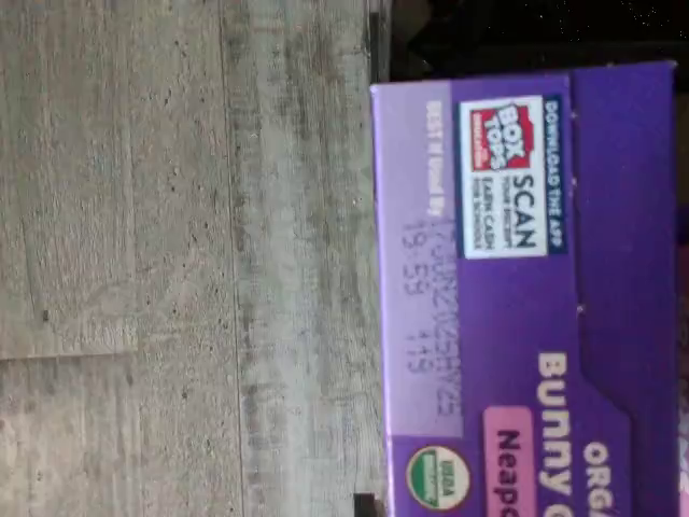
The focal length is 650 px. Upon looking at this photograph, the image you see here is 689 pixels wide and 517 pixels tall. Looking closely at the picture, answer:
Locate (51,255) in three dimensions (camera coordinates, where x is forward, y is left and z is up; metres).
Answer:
(0.380, 0.176, 0.008)

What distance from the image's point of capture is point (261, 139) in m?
0.380

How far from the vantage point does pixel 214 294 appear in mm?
377

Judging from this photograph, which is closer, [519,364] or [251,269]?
[519,364]

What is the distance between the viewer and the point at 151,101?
0.382 meters

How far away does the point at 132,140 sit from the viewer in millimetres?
381

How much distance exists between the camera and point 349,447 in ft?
1.219

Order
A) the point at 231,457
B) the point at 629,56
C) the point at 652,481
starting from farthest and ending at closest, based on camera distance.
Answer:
the point at 231,457 → the point at 629,56 → the point at 652,481

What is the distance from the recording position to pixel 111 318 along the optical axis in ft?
1.236

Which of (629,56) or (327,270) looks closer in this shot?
(629,56)

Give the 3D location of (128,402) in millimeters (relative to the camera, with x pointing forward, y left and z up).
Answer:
(374, 129, -76)

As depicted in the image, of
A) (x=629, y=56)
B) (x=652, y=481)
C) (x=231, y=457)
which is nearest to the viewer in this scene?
(x=652, y=481)

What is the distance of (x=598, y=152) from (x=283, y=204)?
29.0 cm

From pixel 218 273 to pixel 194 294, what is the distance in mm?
18

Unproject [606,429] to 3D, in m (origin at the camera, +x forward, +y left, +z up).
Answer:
(0.101, -0.039, -0.024)

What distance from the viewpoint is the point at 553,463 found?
0.103 m

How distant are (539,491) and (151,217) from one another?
319mm

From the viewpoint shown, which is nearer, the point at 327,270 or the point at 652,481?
the point at 652,481

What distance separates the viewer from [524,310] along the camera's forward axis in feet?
0.336

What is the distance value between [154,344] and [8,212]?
0.116m

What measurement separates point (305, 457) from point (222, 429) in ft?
0.164

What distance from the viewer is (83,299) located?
0.378 metres
